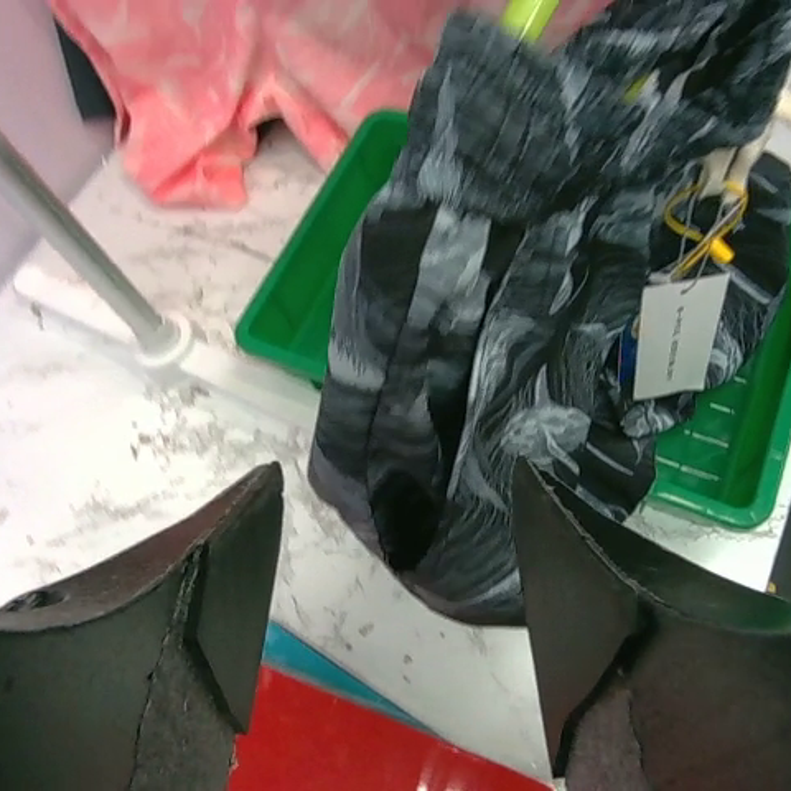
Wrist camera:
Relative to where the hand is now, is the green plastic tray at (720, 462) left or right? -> Right.
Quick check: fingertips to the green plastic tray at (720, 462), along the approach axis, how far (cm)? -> 16.1 centimeters.
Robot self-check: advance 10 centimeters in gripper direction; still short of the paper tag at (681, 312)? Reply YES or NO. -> YES.
